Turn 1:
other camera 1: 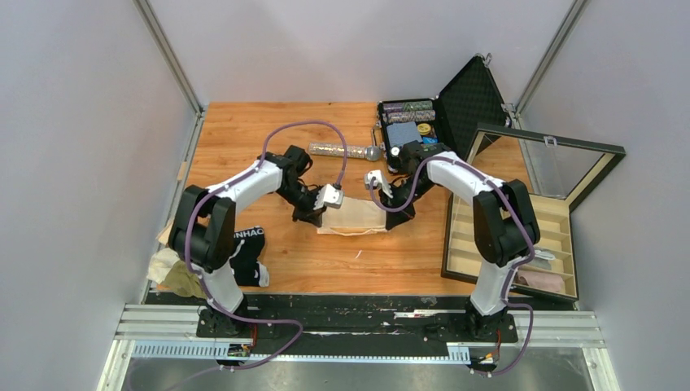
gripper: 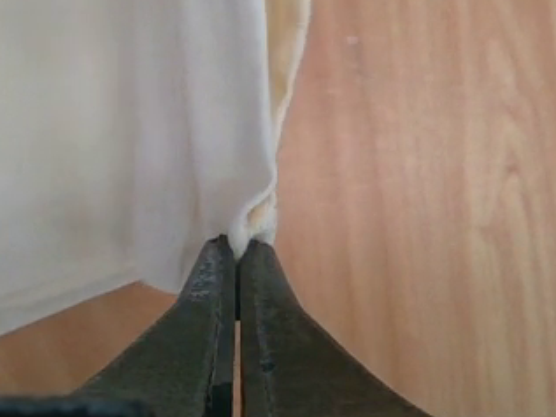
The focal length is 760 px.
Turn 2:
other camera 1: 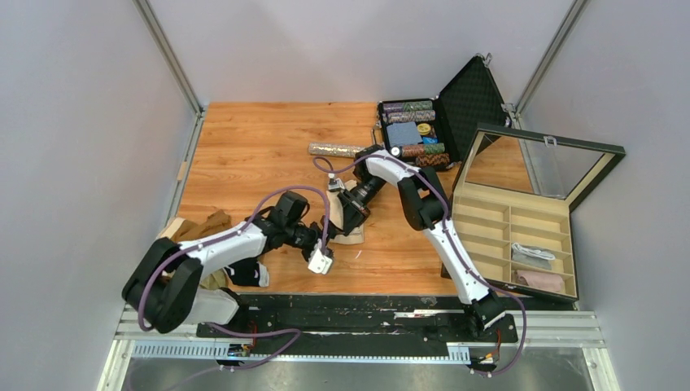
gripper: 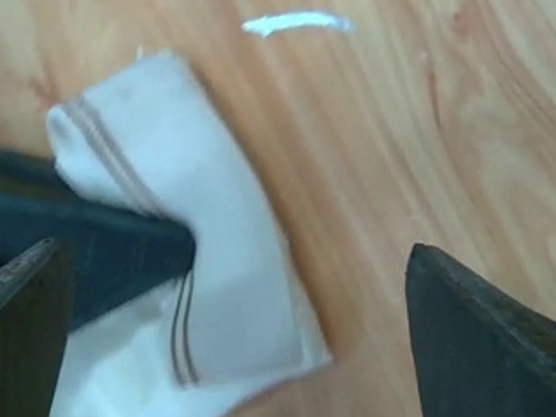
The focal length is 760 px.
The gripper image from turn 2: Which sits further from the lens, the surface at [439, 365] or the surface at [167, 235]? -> The surface at [167, 235].
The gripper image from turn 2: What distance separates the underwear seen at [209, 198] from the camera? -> Approx. 20.8 cm.
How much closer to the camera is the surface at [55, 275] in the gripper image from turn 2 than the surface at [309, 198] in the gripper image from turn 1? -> 6.2 cm.
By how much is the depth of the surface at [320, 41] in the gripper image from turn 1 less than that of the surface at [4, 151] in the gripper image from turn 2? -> 5.0 cm.
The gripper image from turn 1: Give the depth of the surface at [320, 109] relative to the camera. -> Approx. 19.4 cm.
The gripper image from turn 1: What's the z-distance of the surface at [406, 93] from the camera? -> Approx. 19.6 cm.
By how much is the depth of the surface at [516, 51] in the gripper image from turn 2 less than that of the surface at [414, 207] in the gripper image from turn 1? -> 3.4 cm.
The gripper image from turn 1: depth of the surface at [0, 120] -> Approx. 18.1 cm.
